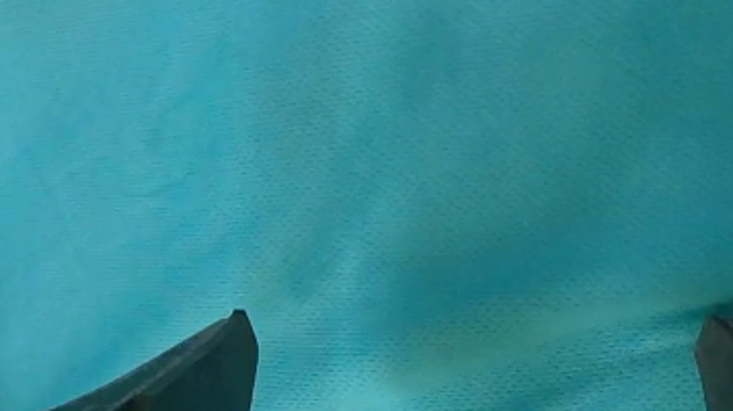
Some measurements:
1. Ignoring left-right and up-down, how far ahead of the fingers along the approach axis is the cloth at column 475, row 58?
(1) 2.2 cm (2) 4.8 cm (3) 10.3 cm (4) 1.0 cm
(2) 4.8 cm
